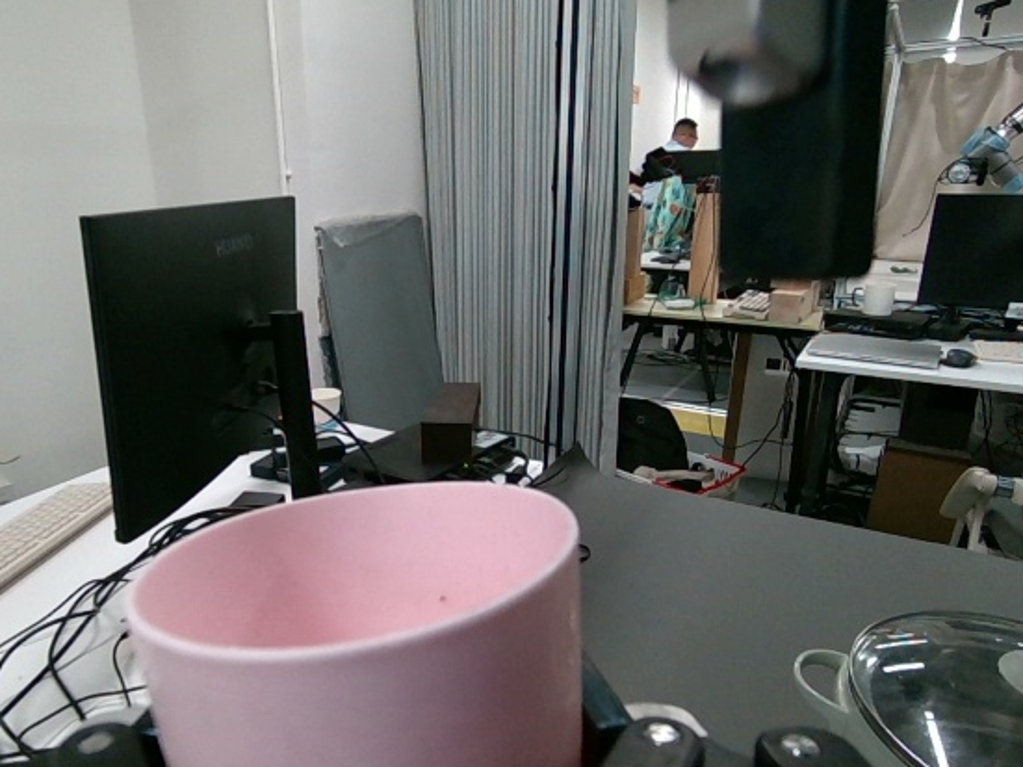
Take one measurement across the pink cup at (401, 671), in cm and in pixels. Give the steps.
True size ~ 6.5 cm
Edges: (148, 682), (584, 664)
Apparent size = sqrt((584 - 148)**2 + (682 - 664)**2) = 436 px
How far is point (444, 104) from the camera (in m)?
2.419
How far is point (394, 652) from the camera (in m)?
0.089
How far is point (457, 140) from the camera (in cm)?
242.7
